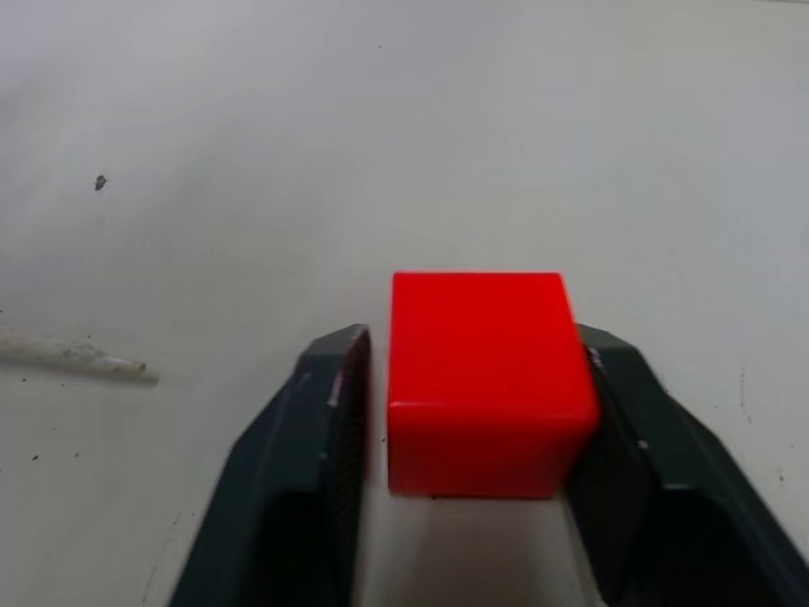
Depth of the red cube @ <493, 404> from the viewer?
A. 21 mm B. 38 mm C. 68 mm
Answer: C. 68 mm
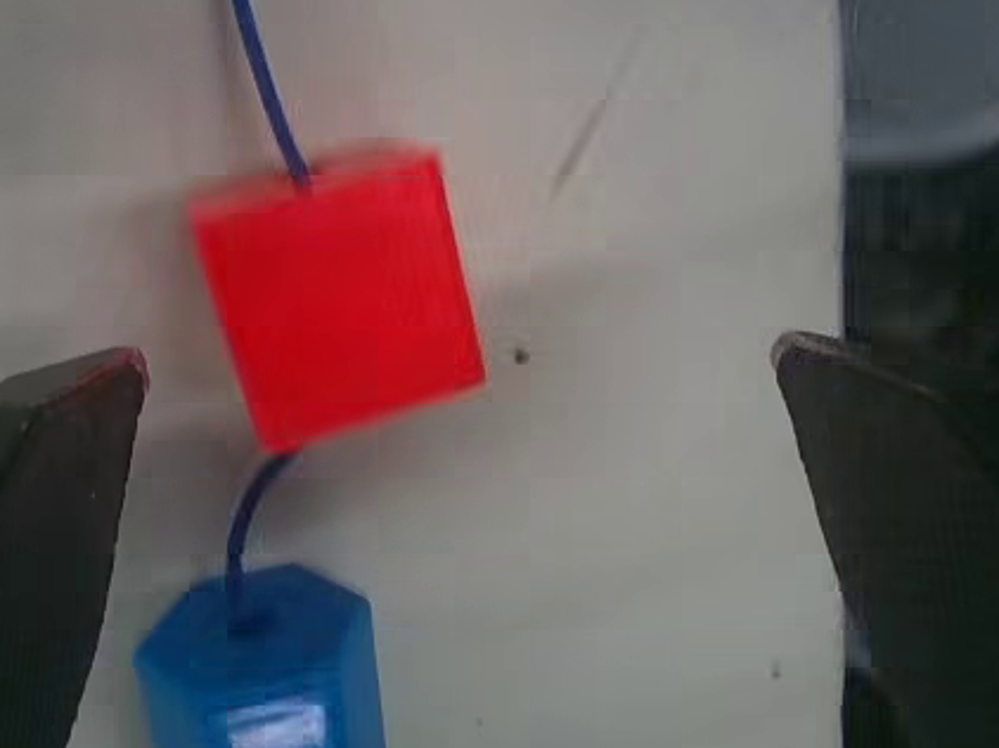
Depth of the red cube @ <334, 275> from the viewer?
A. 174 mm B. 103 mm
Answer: B. 103 mm
